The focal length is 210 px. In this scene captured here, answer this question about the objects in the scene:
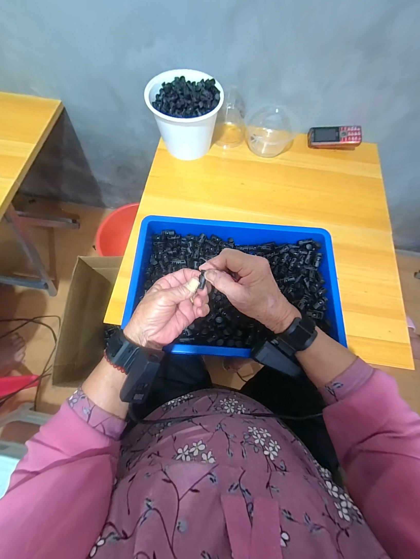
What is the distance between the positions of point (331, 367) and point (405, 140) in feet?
2.40

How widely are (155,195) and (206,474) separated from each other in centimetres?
51.1

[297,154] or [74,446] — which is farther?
[297,154]

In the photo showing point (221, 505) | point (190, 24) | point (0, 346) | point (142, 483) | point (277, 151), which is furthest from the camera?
point (0, 346)

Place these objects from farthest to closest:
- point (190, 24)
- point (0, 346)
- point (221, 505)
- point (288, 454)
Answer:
1. point (0, 346)
2. point (190, 24)
3. point (288, 454)
4. point (221, 505)

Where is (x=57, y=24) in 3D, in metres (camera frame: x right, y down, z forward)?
(-0.337, -0.566, 0.456)

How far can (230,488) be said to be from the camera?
234 millimetres

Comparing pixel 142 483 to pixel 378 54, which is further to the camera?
pixel 378 54

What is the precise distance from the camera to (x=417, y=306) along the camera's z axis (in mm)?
1026

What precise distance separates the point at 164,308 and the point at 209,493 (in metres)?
0.21

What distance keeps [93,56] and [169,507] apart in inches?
33.91

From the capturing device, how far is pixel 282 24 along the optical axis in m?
0.40

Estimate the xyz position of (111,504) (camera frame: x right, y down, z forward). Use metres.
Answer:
(-0.108, 0.248, 0.226)

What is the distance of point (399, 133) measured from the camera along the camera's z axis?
57.7 centimetres

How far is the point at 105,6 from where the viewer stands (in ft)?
1.38

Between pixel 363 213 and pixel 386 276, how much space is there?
0.526 feet

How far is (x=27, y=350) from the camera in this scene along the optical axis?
0.84 m

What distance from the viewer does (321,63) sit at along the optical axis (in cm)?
44.4

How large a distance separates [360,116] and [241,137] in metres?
0.31

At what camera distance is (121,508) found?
8.75 inches

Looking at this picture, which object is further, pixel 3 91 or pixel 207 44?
pixel 3 91

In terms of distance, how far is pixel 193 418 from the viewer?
1.131 feet

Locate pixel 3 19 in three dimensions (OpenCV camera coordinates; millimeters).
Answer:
(-454, -574, 452)
